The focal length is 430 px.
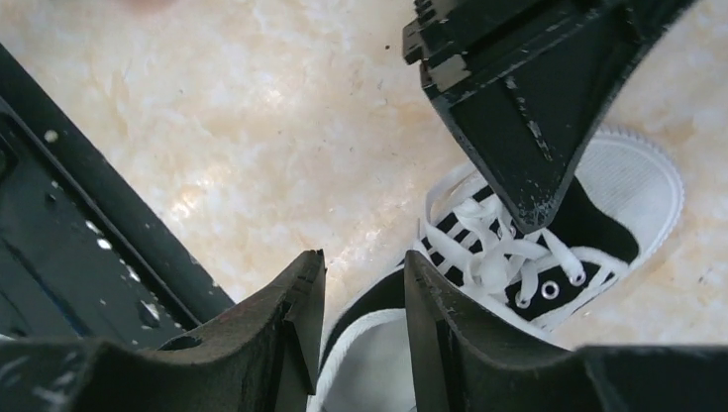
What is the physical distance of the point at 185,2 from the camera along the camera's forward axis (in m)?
0.314

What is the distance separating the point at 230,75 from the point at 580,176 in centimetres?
23.9

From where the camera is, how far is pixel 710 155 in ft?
0.807

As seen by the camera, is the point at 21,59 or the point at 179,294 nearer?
the point at 179,294

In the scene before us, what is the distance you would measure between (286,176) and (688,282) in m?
0.259

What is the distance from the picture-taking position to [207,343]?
0.238 ft

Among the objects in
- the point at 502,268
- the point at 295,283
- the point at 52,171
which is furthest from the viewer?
the point at 52,171

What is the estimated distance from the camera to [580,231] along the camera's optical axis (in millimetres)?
218

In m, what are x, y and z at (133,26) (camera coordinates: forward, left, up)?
(0.323, 0.175, 0.136)

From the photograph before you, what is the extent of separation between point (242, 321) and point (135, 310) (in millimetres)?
275

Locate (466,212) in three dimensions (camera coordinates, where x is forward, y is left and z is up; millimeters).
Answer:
(230, -55, -3)

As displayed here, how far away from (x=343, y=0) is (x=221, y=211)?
0.556 feet

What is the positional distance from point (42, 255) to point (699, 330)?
453mm

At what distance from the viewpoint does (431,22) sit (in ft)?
0.383

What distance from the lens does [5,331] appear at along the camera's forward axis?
0.330m

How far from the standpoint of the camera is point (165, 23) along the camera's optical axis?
0.317m

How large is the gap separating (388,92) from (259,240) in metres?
0.135

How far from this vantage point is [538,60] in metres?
0.137

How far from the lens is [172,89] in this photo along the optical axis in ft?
1.034

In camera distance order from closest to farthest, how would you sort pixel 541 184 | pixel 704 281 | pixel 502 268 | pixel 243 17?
pixel 541 184 → pixel 502 268 → pixel 704 281 → pixel 243 17

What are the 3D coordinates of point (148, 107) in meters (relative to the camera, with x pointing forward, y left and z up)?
(0.319, 0.161, 0.073)

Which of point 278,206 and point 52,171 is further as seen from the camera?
point 52,171
